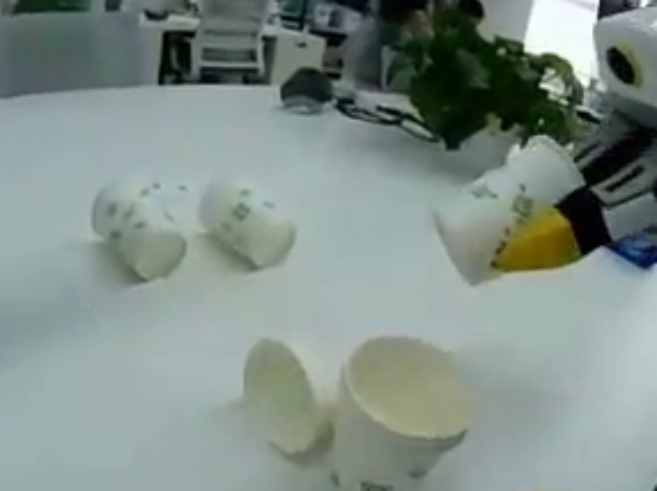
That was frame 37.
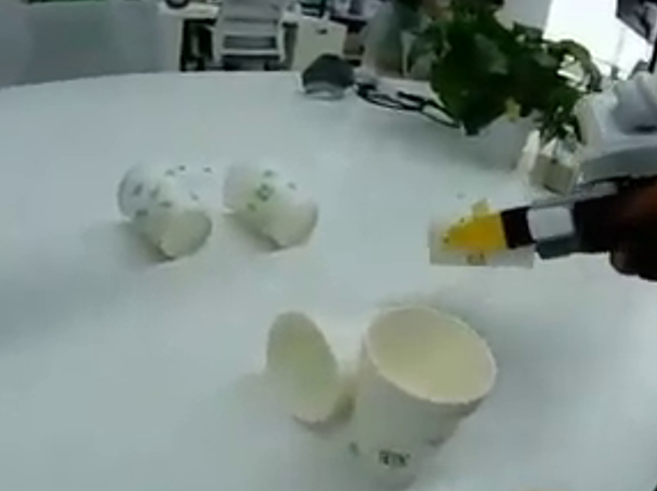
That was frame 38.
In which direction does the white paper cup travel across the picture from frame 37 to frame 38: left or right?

right

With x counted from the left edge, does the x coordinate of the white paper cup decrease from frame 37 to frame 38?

no

